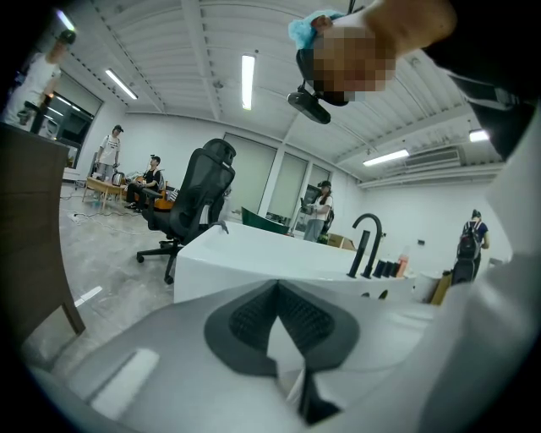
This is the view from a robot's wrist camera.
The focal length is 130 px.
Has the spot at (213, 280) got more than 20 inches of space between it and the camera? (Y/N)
N
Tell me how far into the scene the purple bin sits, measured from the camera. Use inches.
I can't find the purple bin in this picture.
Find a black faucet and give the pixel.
(365, 240)
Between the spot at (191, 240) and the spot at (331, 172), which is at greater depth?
the spot at (331, 172)
